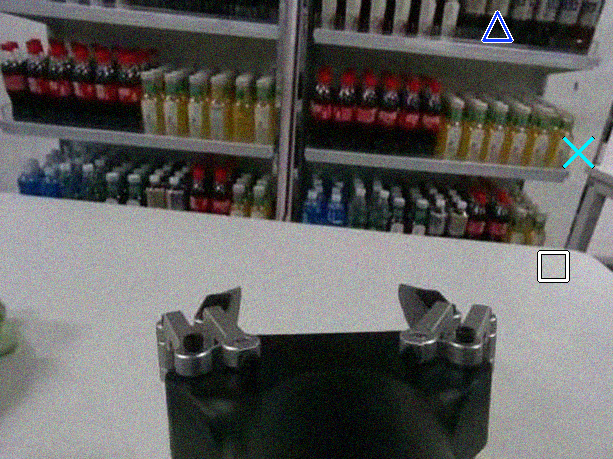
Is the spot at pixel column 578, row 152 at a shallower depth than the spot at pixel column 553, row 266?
No
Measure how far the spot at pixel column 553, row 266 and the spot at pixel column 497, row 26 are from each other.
3.3 feet
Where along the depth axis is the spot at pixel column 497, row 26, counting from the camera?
4.0 feet
